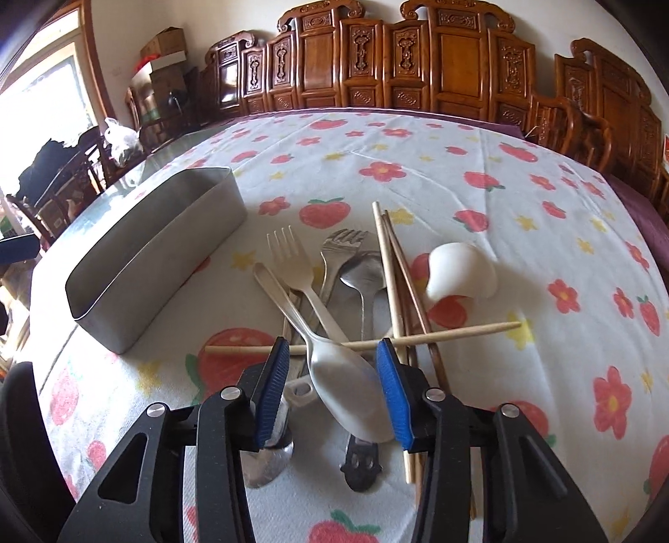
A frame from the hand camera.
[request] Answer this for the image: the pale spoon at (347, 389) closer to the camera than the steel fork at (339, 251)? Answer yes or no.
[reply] Yes
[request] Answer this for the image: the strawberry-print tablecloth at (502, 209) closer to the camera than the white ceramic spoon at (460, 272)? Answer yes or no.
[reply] No
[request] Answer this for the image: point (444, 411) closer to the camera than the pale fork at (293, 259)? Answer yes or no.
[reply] Yes
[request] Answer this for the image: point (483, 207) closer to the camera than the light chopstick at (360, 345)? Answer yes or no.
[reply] No
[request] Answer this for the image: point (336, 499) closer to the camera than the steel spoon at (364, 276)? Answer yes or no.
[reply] Yes
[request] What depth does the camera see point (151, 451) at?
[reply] Approximately 47 millimetres.
